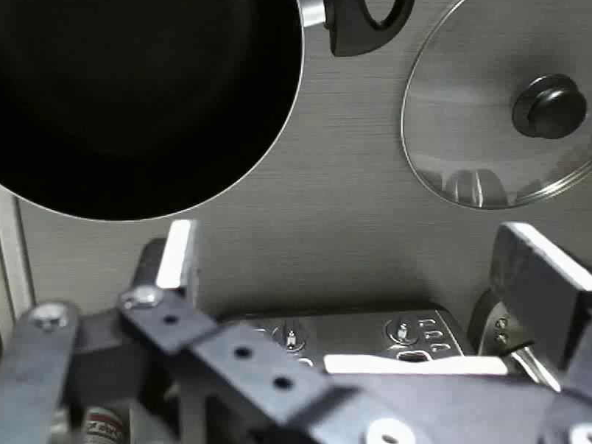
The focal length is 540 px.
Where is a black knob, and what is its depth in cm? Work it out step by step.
Position in the image: (549, 111)
Edges: (549, 75), (549, 138)
Apparent size = 138 - 75 = 63 px
True size ~ 5.7 cm
Distance from the camera = focal length * true size / apparent size = 540 * 5.7 / 63 = 48.9 cm
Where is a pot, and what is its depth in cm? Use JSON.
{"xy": [104, 26], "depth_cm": 42.6}
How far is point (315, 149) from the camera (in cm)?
51.6
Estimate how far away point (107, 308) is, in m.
0.576
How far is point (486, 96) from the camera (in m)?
0.507
